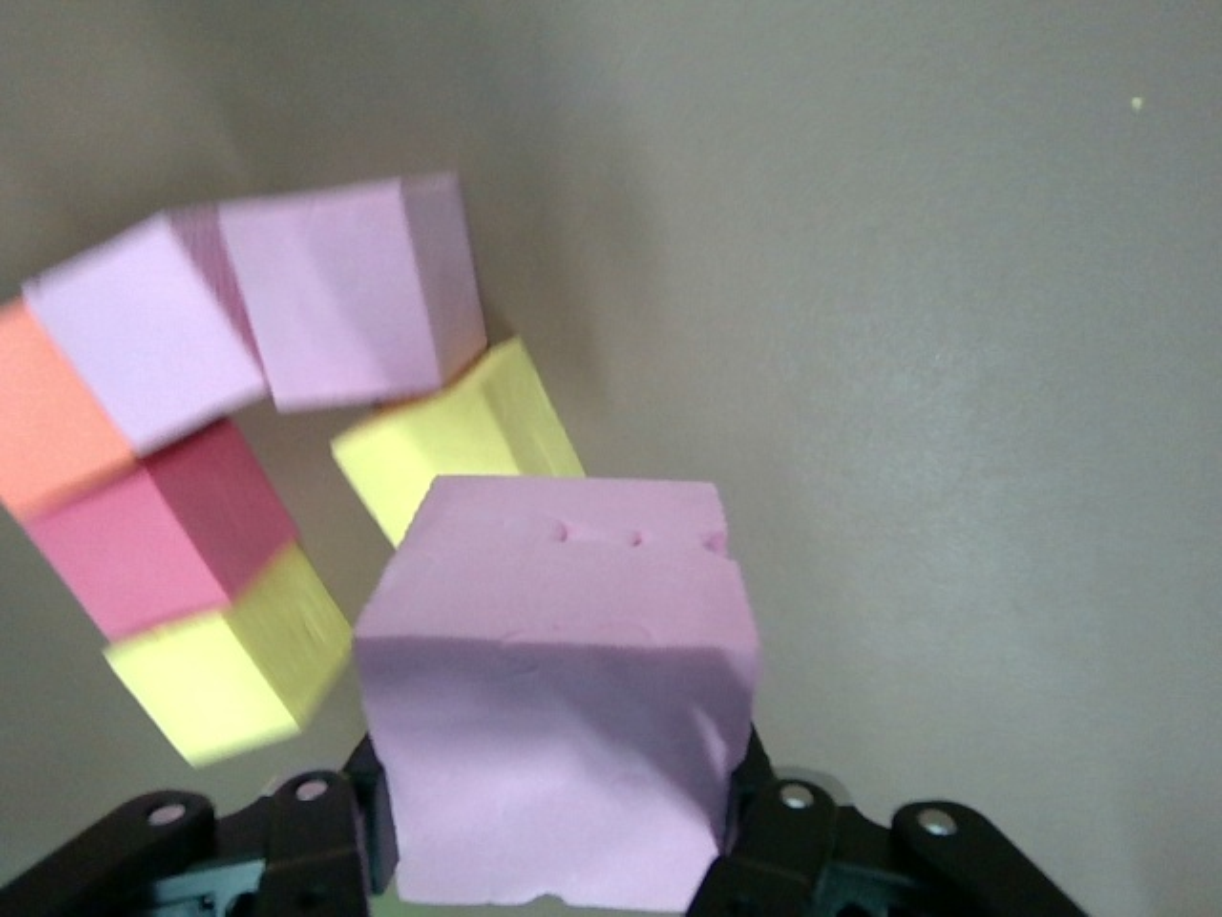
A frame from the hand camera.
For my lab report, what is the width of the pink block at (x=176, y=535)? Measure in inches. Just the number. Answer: 2.2
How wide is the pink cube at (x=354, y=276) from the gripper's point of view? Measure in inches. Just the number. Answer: 3.1
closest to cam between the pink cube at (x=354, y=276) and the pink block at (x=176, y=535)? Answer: pink cube
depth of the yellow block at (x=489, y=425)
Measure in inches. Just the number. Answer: 9.5
